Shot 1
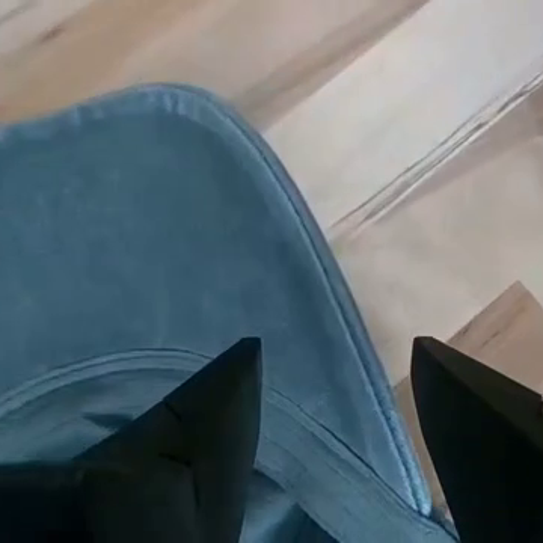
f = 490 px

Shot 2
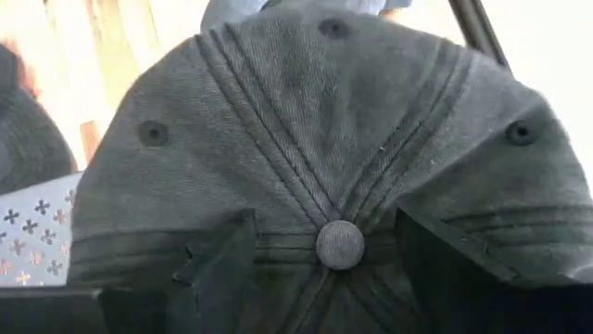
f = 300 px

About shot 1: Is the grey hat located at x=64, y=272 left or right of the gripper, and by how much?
0.080 meters left

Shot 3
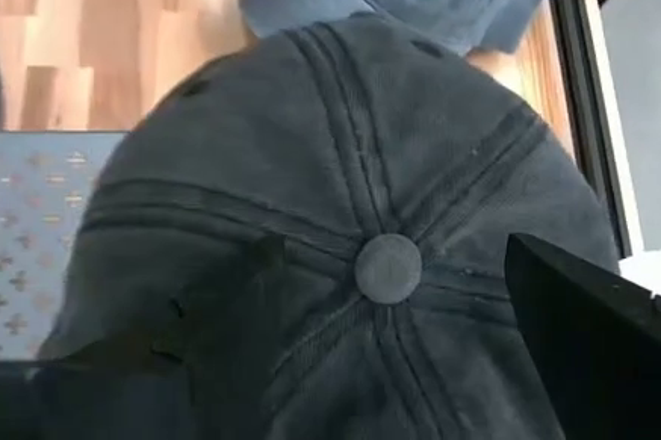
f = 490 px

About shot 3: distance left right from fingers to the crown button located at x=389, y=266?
0.003 meters left

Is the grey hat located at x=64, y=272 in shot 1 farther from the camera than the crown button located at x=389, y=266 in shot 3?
yes

